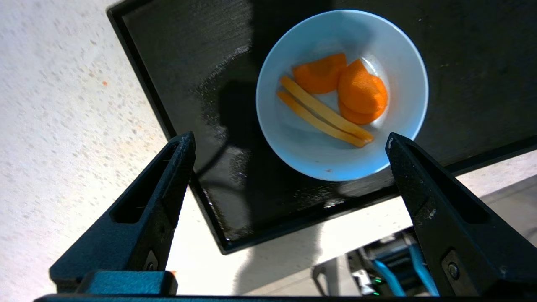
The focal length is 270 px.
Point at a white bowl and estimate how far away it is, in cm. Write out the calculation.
Location: (353, 32)
Edges: (280, 157), (402, 31)
Size in pixels = √((402 - 280)² + (157 - 31)²) = 175 px
Real size ≈ 12.7 cm
Depth = focal length · real size / size in pixels = 270 · 12.7 / 175 = 19.6 cm
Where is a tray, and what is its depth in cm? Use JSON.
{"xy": [198, 43], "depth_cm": 25.7}
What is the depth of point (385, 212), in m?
0.270
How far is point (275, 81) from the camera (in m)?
0.240
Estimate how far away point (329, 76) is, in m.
0.236
